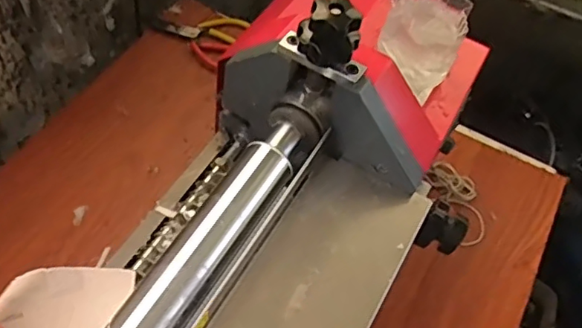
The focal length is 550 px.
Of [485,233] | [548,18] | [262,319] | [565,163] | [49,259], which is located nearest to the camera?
[262,319]

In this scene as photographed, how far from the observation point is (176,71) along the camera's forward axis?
771mm

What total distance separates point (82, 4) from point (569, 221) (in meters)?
1.020

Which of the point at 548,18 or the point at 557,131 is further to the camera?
the point at 557,131

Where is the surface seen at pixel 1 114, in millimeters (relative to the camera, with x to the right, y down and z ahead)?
(-420, -72, 757)

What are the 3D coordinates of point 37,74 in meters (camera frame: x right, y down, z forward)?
(-0.371, -0.132, 0.768)

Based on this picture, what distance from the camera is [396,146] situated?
469mm

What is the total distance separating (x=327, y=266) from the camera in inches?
17.28

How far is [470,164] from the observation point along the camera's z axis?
74.3 cm

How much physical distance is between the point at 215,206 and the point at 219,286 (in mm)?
60

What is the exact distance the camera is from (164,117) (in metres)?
0.729

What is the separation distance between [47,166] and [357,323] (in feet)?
1.419

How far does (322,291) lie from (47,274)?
0.215 metres

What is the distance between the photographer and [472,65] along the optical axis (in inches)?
23.19

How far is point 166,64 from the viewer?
0.776m

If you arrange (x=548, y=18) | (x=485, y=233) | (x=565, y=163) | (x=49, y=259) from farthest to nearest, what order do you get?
(x=565, y=163), (x=548, y=18), (x=485, y=233), (x=49, y=259)

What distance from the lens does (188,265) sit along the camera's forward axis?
14.99 inches

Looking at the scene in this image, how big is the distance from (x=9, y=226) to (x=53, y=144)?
11.8 centimetres

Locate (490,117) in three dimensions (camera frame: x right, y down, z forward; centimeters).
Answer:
(40.0, -9.6, 117.3)

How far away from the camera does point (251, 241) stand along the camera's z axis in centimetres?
41.3

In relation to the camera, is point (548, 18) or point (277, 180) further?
point (548, 18)

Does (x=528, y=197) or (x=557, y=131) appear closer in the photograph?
(x=528, y=197)

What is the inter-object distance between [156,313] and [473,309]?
40.8 centimetres
